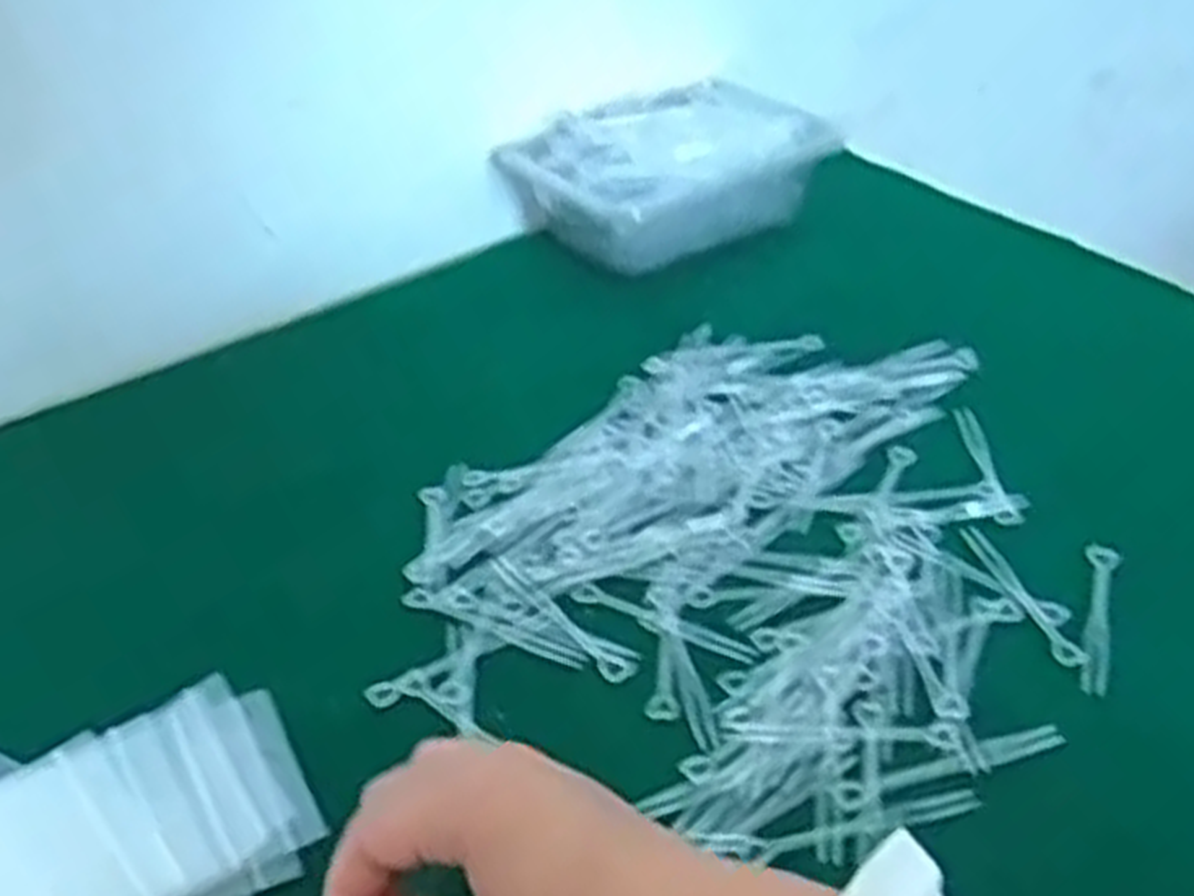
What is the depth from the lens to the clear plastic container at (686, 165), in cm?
79.6
